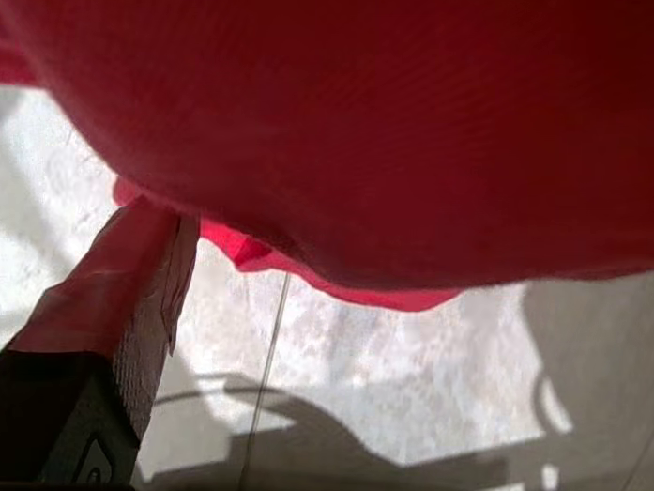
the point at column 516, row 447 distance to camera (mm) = 495
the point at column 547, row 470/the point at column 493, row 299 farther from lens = point at column 547, row 470
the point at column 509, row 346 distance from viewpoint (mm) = 453
